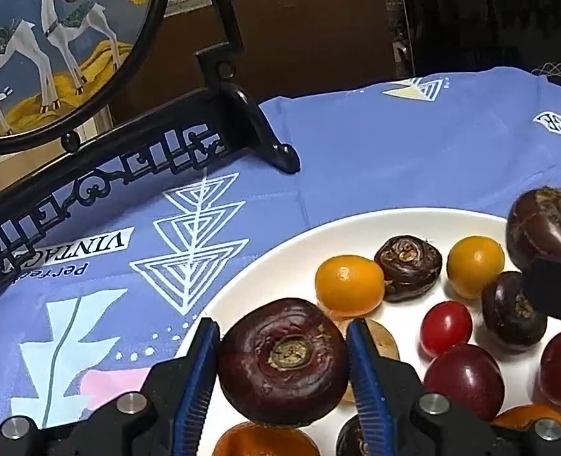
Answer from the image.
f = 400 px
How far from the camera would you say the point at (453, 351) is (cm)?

16 centimetres.

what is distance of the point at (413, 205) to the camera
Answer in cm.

31 centimetres.

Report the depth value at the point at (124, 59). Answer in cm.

33 centimetres.

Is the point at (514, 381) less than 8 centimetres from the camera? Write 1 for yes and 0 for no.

0

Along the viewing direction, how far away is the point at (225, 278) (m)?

0.29 metres.

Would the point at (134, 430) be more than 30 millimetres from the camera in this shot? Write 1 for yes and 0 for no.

1

